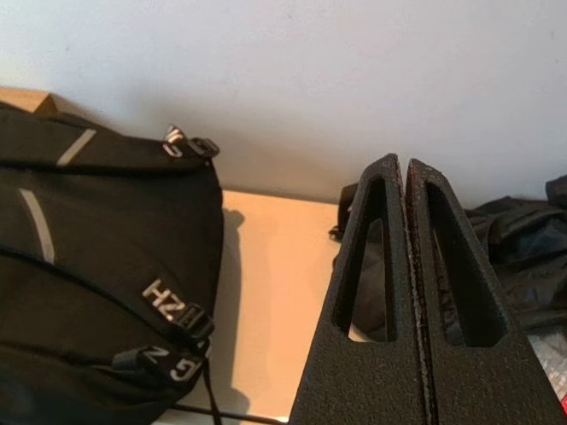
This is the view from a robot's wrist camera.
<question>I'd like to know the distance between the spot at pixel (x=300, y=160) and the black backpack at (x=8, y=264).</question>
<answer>Just about 15.9 in.</answer>
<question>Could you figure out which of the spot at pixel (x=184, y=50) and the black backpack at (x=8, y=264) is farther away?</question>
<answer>That's the spot at pixel (x=184, y=50).</answer>
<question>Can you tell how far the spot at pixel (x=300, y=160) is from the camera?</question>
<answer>Close to 31.6 in.</answer>
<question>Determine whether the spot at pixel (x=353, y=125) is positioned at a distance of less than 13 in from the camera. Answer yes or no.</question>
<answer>No</answer>
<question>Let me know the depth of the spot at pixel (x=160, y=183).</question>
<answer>Approximately 26.0 in.</answer>
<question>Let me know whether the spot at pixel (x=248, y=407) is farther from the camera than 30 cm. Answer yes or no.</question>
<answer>Yes</answer>
